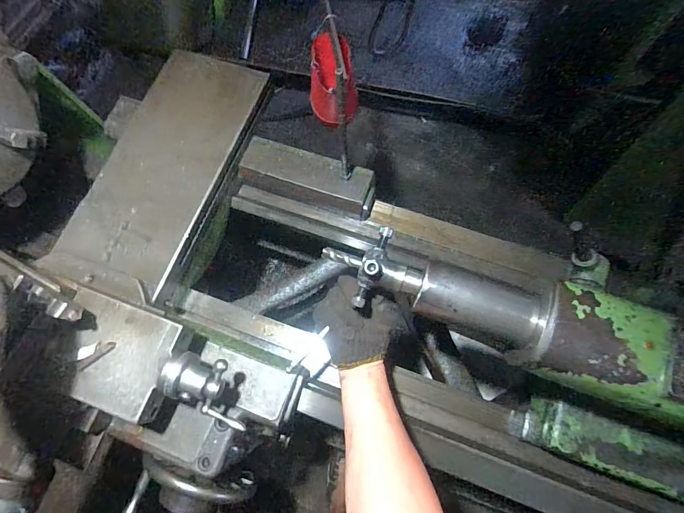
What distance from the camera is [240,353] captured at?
0.641 m

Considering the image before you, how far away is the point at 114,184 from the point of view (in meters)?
0.693

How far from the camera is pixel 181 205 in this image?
670 millimetres

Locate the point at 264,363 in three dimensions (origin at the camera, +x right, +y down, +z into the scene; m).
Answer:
(-0.130, 0.180, 0.635)

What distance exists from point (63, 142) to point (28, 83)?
281 millimetres

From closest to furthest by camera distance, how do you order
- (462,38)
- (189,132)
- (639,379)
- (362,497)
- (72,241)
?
(639,379) < (362,497) < (72,241) < (189,132) < (462,38)

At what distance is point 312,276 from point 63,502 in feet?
4.616

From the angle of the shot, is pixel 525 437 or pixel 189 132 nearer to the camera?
pixel 525 437

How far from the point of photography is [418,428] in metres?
0.636

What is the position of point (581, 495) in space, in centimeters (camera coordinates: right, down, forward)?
(40.6, 40.5, 64.1)

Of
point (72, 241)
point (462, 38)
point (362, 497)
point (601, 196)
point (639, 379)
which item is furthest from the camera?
point (462, 38)

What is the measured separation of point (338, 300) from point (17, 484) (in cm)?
57.5

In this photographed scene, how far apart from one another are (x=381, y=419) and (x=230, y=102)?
24.89 inches

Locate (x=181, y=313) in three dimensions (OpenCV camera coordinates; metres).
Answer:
(-0.299, 0.107, 0.706)

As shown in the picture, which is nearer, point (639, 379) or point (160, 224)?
point (639, 379)

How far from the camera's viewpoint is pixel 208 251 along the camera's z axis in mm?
755

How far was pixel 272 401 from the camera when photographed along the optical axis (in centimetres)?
61.8

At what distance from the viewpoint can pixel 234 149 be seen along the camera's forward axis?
722 millimetres

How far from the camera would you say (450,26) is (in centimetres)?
132.9

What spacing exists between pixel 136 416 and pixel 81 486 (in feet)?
4.197

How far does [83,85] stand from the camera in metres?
2.011

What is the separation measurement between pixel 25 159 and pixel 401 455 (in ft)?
2.627
